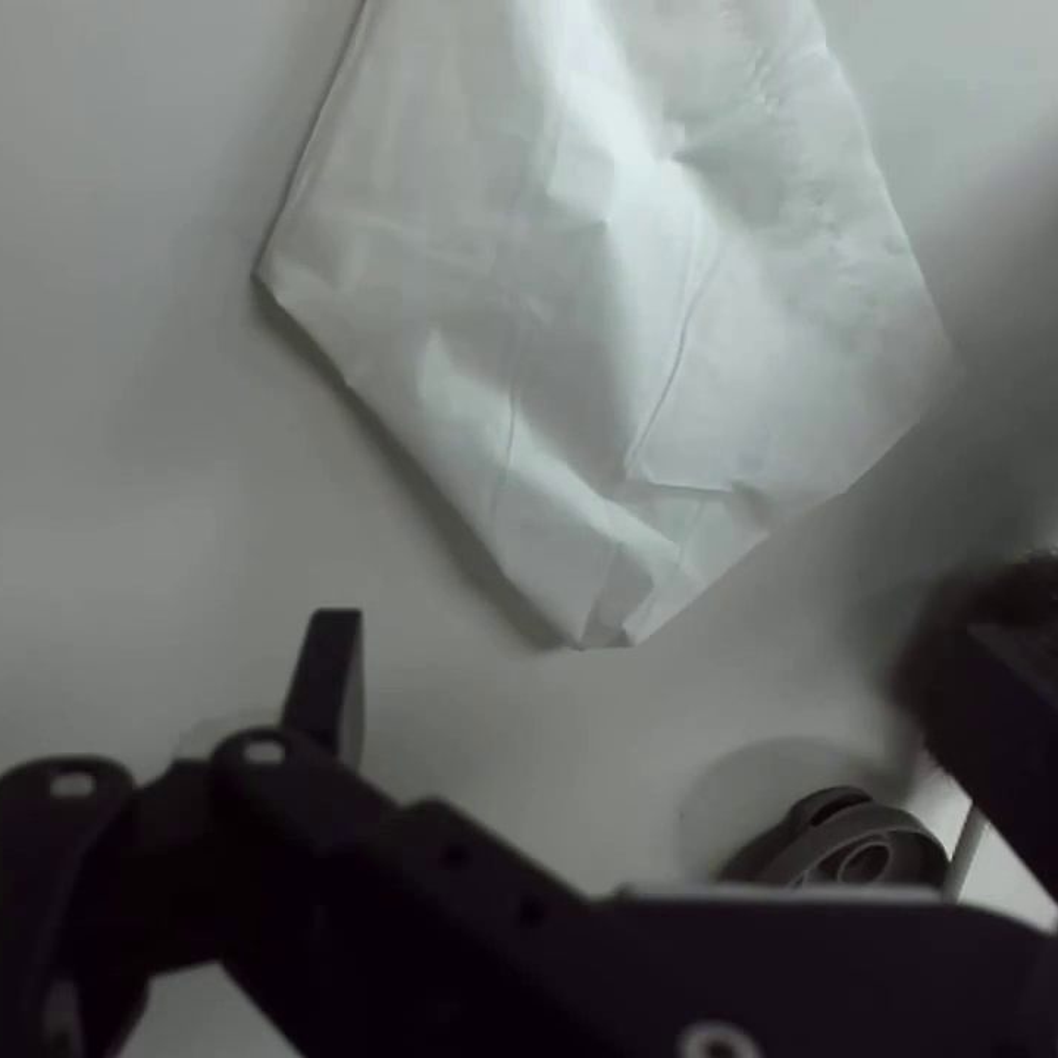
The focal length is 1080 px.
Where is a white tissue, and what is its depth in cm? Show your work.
Position in the image: (589, 266)
Edges: (390, 426), (831, 57)
Apparent span = √((831 - 390)² + (426 - 57)²) = 575 px
Real span ≈ 15.1 cm
Depth = focal length × real span / apparent span = 1080 × 15.1 / 575 = 28.4 cm
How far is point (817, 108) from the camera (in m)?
0.287
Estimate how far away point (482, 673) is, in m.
0.343
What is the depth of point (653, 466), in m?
0.323
